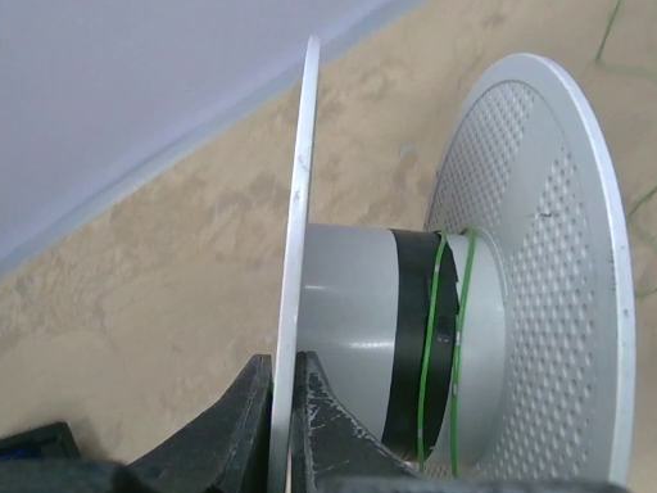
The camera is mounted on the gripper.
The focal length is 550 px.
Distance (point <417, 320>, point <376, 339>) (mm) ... 13
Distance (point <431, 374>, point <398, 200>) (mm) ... 348
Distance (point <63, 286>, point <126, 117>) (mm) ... 186
